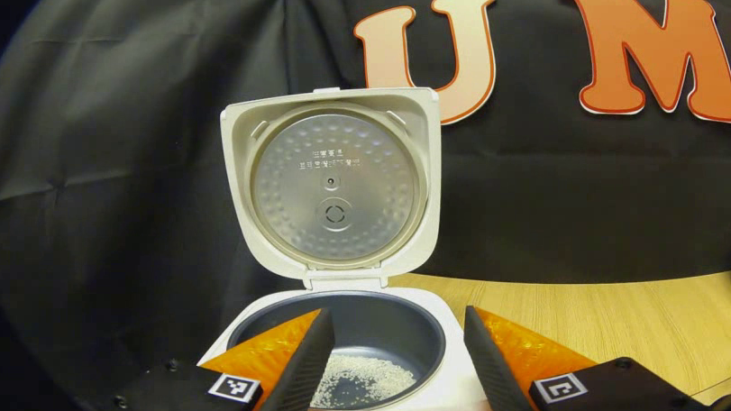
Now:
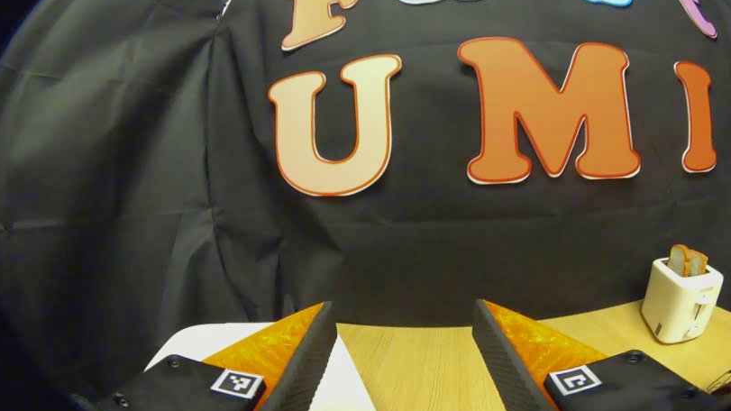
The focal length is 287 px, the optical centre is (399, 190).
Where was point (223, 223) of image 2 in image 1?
hidden
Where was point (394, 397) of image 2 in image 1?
hidden
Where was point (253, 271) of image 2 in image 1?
hidden
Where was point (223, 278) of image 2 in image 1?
hidden
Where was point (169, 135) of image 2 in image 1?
[251, 88]
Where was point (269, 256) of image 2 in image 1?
hidden
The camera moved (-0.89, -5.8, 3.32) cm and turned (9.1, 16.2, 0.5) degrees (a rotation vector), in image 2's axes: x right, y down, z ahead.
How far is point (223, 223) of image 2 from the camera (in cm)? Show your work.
In image 1: hidden, so can't triangulate
Depth by eye ≈ 61.5 cm
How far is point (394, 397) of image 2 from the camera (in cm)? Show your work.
In image 1: hidden, so can't triangulate
Depth by eye ≈ 36.3 cm
